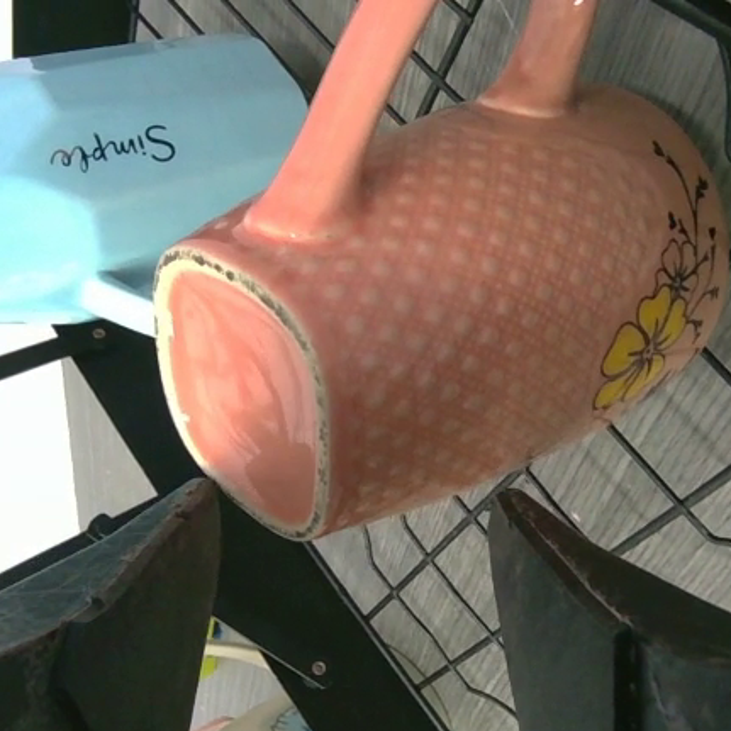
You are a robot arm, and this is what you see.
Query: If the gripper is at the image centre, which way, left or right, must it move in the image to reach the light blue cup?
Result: left
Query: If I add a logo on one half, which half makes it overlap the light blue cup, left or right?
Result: left
